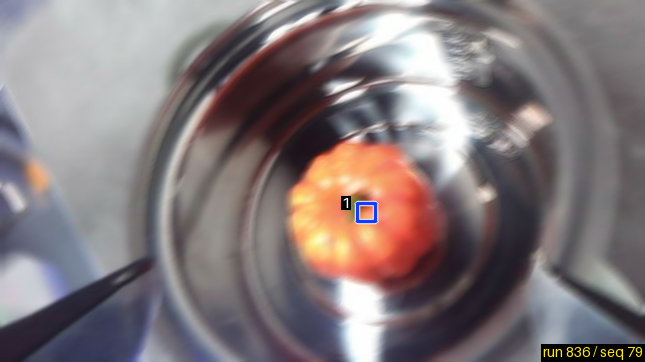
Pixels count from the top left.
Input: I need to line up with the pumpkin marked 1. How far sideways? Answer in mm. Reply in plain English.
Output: 12 mm right or so.
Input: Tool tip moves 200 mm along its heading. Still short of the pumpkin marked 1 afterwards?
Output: No.
